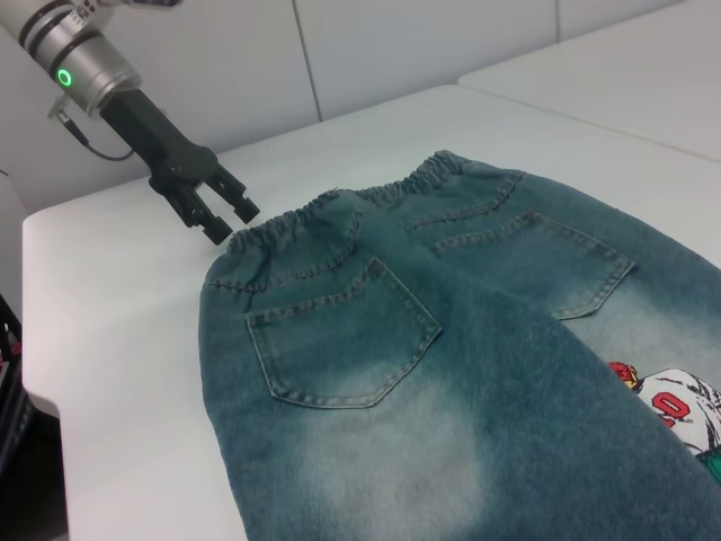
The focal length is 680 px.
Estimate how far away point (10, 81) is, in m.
0.792
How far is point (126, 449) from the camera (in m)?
0.415
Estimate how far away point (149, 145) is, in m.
0.563
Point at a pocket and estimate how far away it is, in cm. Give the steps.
Pixel: (334, 352)
Edge pixels: (266, 380), (424, 309)
Size in pixels = sqrt((424 - 266)^2 + (380 - 309)^2) = 173 px
Actual size ≈ 11.7 cm
Distance = focal length * actual size / size in pixels = 680 * 11.7 / 173 = 46.0 cm
